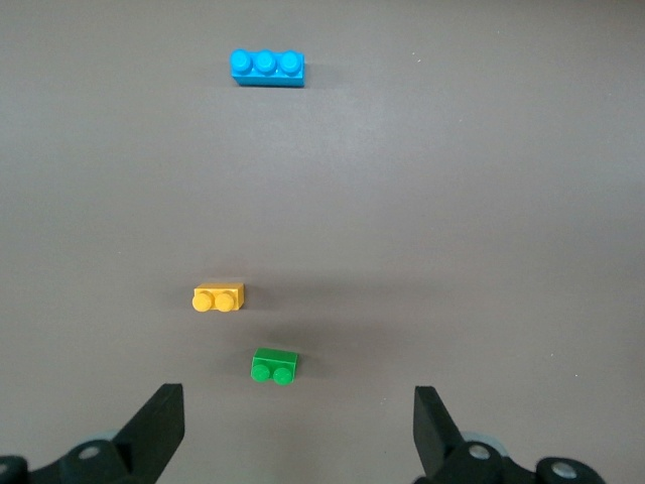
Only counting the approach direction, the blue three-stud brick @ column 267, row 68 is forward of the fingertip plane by 350 mm.
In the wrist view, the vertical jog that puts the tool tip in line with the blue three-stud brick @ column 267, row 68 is 257 mm up.
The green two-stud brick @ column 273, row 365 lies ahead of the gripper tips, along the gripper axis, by 378 mm.
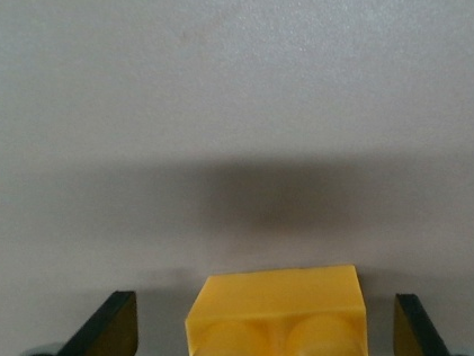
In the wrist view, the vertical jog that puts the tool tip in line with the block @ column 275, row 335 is 2 mm down.
